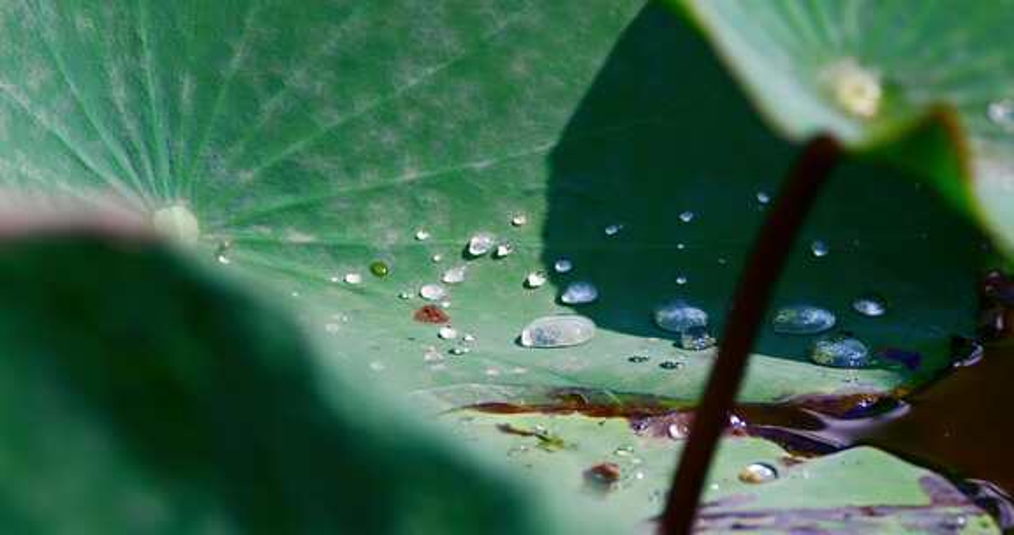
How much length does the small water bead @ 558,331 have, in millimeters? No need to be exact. 17 millimeters.
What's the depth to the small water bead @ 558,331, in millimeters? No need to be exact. 499 millimeters.
